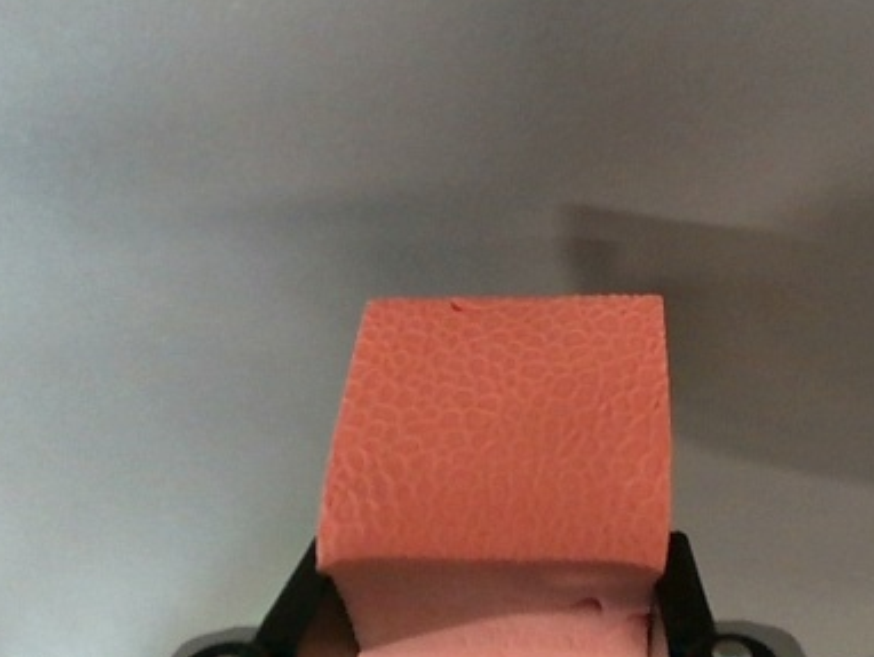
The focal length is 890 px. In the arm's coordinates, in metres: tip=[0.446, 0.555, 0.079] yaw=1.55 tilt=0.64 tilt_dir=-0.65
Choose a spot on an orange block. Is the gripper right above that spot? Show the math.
Orange block: pixel (495, 456)
Where the gripper would land: (501, 575)
Offset right in the picture ≈ -0.002 m
Offset up in the picture ≈ 0.029 m
Picture right, in the arm's axes = (cos(yaw), sin(yaw)) = (cos(1.55), sin(1.55)) = (0.021, 1.000)
Picture up, in the arm's axes = (-sin(yaw), cos(yaw)) = (-1.000, 0.021)
Move = offset right * picture right + offset up * picture up = -0.002 * (0.021, 1.000) + 0.029 * (-1.000, 0.021) = (-0.029, -0.001) m
Target = tip + move = (0.446, 0.555) + (-0.029, -0.001) = (0.417, 0.554) m
Distance to move = sqrt((-0.029)^2 + (-0.001)^2) = 0.029 m
Lined up (within 0.02 m)? 0.029 >= 0.02, so no
